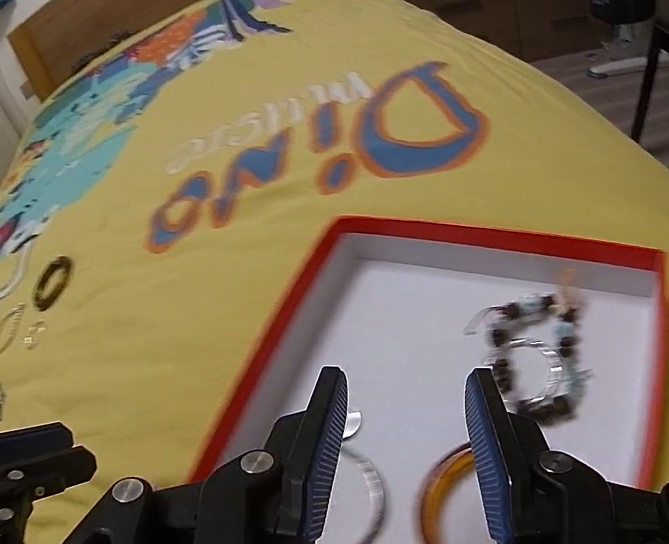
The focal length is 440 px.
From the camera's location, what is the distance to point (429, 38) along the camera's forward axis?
58.2 cm

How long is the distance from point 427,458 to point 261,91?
0.59 m

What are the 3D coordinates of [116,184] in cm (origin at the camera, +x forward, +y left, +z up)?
(58.7, 33.1, 12.7)

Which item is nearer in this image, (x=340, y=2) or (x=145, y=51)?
(x=340, y=2)

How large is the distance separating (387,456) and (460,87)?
384 mm

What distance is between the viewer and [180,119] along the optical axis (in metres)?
0.68

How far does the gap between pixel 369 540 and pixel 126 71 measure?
149.2 centimetres

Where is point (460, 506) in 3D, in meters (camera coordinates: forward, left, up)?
(0.174, -0.054, -0.109)

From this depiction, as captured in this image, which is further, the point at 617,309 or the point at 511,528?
the point at 617,309

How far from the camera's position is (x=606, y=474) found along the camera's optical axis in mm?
154

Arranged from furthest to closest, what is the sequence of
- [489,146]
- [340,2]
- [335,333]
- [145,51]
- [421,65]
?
1. [145,51]
2. [340,2]
3. [421,65]
4. [489,146]
5. [335,333]

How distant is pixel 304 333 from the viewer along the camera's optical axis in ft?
0.88

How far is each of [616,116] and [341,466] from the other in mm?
1368

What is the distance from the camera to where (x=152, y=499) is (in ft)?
0.24

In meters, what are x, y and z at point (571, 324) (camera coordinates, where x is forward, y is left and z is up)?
(0.204, -0.124, -0.028)

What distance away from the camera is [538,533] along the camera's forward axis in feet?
0.19

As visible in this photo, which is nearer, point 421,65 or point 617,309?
point 617,309

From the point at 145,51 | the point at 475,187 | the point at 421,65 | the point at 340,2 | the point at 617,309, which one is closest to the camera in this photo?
the point at 617,309

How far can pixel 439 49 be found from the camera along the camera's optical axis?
20.97 inches

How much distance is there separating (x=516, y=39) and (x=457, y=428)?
166.7cm

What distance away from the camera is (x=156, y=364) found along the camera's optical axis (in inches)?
12.21

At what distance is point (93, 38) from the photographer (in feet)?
4.85

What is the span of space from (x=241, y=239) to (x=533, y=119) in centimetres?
28.8
